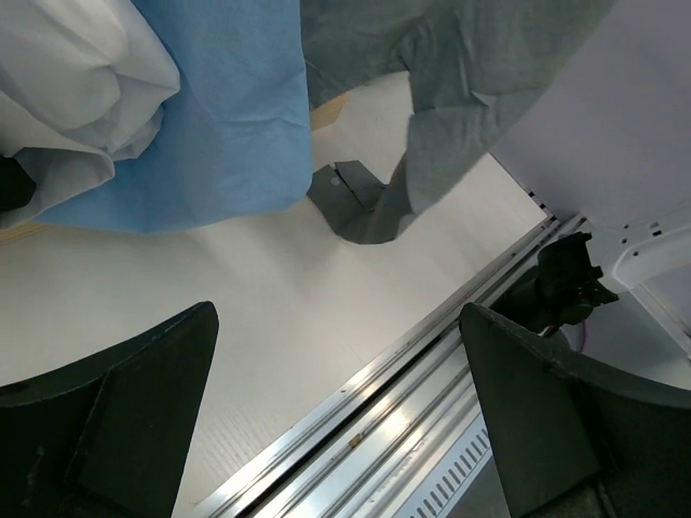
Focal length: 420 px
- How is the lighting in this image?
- Fairly dim and uneven
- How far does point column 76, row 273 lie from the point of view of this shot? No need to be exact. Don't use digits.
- four hundred two millimetres
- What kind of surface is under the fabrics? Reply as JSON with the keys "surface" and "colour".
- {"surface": "flat tabletop", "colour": "pale off-white"}
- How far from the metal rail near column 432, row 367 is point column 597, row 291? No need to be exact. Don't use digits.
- two hundred one millimetres
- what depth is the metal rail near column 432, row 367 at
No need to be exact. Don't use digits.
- five hundred millimetres
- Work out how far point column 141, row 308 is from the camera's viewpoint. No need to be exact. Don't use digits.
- four hundred ten millimetres
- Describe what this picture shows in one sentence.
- Two dark gripper fingers are held over a pale surface with white, blue and grey fabrics at the top, beside silver metal rails that run diagonally at the lower right.
